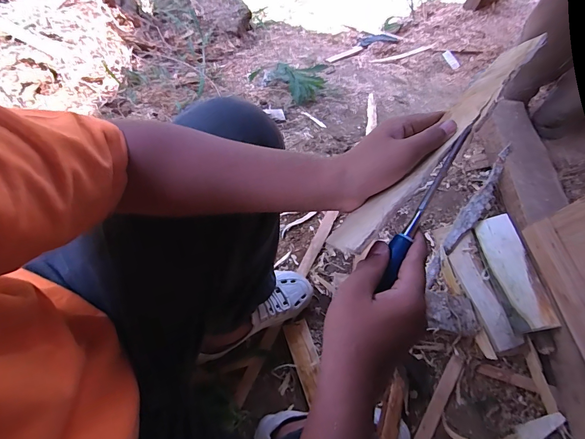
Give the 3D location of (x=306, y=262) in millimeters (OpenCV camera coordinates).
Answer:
(33, 100, 800)

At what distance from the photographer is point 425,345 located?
747 millimetres

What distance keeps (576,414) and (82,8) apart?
1.57 m

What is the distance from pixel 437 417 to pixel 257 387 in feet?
1.19

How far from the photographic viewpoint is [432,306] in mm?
741

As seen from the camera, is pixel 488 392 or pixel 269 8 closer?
pixel 488 392

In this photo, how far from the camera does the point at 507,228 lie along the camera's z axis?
2.747 feet

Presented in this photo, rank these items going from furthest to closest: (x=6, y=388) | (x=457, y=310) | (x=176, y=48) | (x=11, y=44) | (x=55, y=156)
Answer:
(x=176, y=48), (x=11, y=44), (x=457, y=310), (x=55, y=156), (x=6, y=388)

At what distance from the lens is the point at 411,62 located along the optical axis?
1.34 meters

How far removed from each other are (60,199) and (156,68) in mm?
920

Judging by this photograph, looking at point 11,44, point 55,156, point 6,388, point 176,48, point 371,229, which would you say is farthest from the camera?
point 176,48

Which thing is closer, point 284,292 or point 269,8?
point 284,292

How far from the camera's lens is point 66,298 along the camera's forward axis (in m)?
0.35

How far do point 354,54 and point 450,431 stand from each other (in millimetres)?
1322

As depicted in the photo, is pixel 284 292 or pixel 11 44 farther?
pixel 11 44

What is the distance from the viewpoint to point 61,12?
0.97 m

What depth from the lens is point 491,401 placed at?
709 millimetres

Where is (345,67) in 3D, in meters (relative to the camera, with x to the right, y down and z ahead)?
(0.197, -0.570, 1.293)

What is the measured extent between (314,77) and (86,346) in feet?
3.19

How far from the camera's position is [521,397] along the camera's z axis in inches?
28.22

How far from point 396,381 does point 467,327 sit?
0.21m

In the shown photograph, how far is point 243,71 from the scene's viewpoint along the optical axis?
3.750 feet

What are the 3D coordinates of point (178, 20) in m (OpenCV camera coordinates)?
(-0.383, -0.667, 1.159)
